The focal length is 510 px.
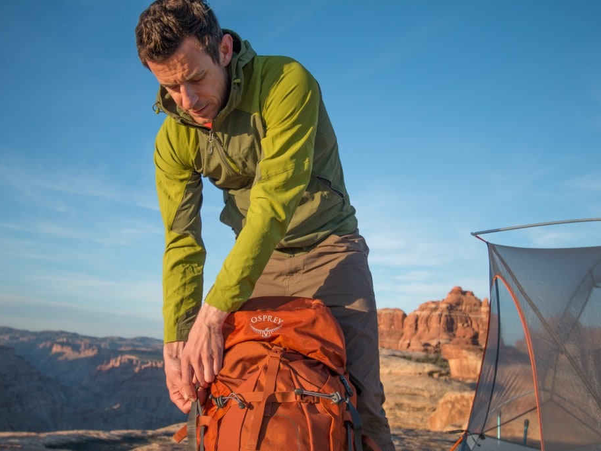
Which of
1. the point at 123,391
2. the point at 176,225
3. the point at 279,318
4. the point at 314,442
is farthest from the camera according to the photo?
the point at 123,391

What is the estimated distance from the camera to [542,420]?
2.81m

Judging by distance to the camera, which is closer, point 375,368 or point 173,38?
point 173,38

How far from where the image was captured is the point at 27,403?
58.0m

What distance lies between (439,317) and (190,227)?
60.4 meters

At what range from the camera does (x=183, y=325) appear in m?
2.13

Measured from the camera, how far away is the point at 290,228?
7.03 feet

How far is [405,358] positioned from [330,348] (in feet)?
87.5

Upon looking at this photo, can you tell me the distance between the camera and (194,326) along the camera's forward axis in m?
1.83

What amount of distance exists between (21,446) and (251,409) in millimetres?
5166

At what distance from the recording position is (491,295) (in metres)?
4.73

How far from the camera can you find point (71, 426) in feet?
187

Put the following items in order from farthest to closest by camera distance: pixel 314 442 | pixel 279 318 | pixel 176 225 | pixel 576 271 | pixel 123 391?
pixel 123 391
pixel 576 271
pixel 176 225
pixel 279 318
pixel 314 442

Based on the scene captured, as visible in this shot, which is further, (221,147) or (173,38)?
(221,147)

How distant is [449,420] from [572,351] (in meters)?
11.3

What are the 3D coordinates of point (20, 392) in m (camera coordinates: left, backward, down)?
(33.13, -59.23, 19.72)

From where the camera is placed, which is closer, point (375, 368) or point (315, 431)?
point (315, 431)

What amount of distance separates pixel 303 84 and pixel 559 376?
2.28 m

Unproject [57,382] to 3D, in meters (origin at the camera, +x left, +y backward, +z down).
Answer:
(32.09, -66.19, 20.69)

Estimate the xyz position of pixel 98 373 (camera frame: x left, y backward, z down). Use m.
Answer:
(30.88, -76.97, 22.60)

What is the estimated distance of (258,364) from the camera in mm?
1788

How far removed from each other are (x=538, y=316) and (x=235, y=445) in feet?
8.16

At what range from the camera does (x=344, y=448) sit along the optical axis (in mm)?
1710
